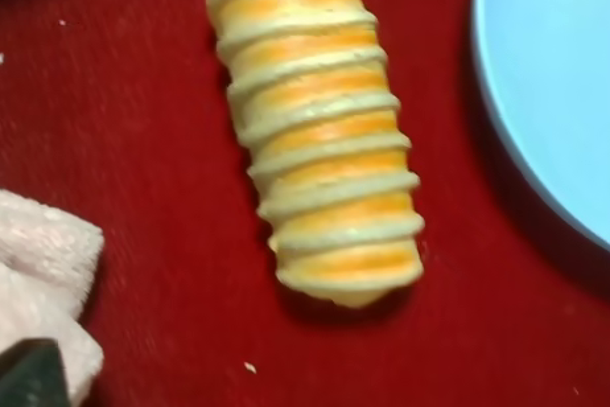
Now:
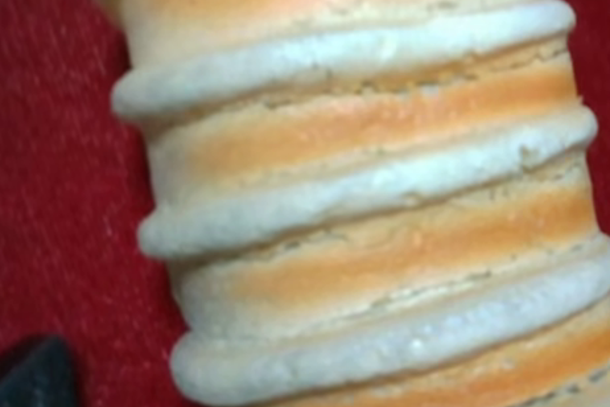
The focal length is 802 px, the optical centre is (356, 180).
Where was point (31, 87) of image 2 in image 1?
[173, 54]
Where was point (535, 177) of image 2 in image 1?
[362, 65]
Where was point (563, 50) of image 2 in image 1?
[371, 29]
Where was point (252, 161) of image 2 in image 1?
[269, 57]
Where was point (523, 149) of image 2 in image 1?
[357, 55]
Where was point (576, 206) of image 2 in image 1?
[378, 78]
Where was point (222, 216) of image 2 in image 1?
[260, 73]
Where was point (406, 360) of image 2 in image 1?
[321, 113]
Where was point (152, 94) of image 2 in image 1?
[235, 38]
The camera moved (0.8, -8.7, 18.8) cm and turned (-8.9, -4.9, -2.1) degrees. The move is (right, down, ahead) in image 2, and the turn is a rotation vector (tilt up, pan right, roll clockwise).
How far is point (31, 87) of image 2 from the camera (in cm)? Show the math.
Same point in image 1: (173, 54)
Lens distortion: small
Without the rotation = (173, 54) rotated by (8.9, 4.9, 2.1) degrees = (246, -81)
Disparity in x = 246 − 31 = 215 px
Pixels from centre = 246 − 356 = -110 px
Depth = (focal length × move right − pixels from centre × move ahead) ÷ disparity = (802 × 0.8 − (-110) × 18.8) ÷ 215 = (641.6 − (-2068)) ÷ 215 = 2709.6 ÷ 215 = 12.6 cm
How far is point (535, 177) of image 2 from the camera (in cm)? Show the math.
Same point in image 1: (362, 65)
Lens distortion: small
Without the rotation = (362, 65) rotated by (8.9, 4.9, 2.1) degrees = (439, -65)
Disparity in y = -65 − 177 = -242 px
Pixels from centre = -65 − 180 = -245 px
Depth = (focal length × move down − pixels from centre × move ahead) ÷ disparity = (802 × (-8.7) − (-245) × 18.8) ÷ (-242) = (-6977.4 − (-4606)) ÷ (-242) = -2371.4 ÷ (-242) = 9.8 cm
